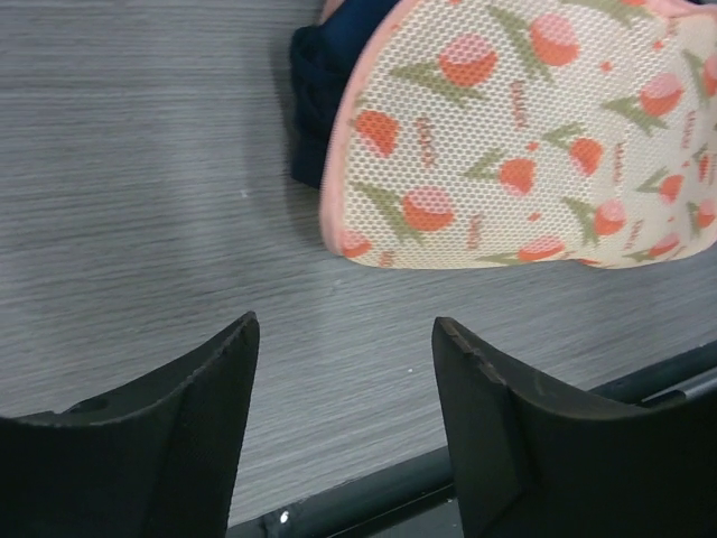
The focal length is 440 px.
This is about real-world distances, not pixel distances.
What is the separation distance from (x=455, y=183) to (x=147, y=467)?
0.577ft

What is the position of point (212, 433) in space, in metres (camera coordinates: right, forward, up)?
(-0.033, 0.099, -0.037)

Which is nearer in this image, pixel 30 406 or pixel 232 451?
pixel 232 451

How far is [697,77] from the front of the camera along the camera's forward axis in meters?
0.24

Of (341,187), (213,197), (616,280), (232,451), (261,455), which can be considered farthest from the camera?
(616,280)

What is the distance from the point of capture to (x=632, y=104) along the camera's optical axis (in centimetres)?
23.3

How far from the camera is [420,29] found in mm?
184

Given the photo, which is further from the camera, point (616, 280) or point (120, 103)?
point (616, 280)

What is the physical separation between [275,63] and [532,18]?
0.414ft

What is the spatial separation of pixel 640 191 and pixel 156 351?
0.28 metres

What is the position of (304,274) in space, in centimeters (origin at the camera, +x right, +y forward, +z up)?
(-3.0, 23.9, -0.1)

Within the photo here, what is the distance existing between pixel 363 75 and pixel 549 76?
0.319 feet

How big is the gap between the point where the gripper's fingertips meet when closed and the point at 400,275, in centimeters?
11.9

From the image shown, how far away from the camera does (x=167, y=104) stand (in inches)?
8.07

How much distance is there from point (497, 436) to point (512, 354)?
234 millimetres

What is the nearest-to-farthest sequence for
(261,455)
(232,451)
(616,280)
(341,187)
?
(232,451)
(341,187)
(261,455)
(616,280)

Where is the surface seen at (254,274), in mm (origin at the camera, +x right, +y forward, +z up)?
(-54, 228, -1)

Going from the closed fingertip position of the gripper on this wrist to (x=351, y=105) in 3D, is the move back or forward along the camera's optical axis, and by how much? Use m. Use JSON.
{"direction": "forward", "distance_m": 0.032}

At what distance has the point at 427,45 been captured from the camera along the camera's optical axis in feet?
0.61

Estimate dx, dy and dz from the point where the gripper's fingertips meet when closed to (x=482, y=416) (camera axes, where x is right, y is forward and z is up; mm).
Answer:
(31, -52, -14)

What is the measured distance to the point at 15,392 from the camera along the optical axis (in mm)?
190

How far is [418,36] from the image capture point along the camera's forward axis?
7.27 inches

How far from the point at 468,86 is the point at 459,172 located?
38mm

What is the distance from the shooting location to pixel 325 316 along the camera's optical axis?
246 millimetres

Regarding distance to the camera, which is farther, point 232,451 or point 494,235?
point 494,235

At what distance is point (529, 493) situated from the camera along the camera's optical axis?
73 mm

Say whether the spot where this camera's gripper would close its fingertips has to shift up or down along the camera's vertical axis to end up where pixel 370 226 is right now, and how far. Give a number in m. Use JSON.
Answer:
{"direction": "up", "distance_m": 0.038}
